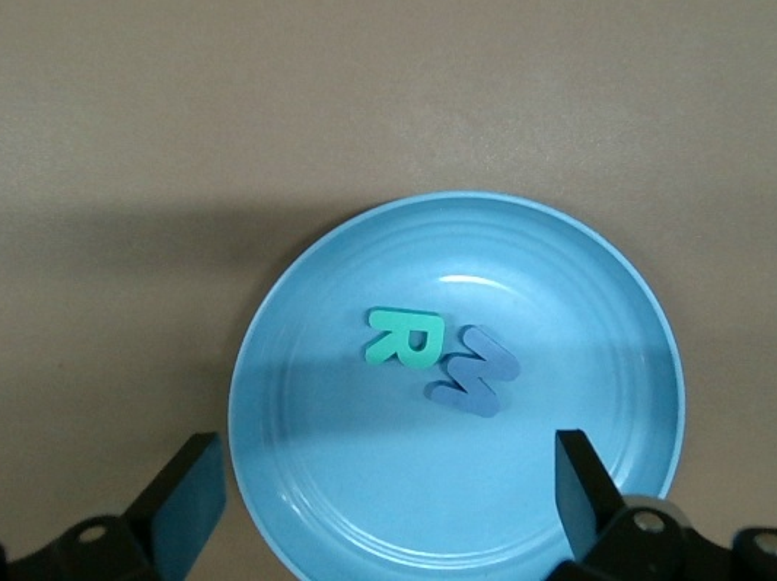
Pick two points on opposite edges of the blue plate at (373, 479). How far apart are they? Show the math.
Real size ≈ 19.4 cm
Edges: (232, 386), (682, 386)
Size in pixels = 682 - 232 = 450 px
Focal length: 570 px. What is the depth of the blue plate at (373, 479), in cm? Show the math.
Distance = focal length · real size / size in pixels = 570 · 19.4 / 450 = 24.6 cm
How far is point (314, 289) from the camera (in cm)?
24.5
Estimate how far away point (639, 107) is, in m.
0.26
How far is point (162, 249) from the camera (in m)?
0.25
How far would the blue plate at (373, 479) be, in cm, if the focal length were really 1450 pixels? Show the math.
Distance = focal length · real size / size in pixels = 1450 · 19.4 / 450 = 62.5 cm
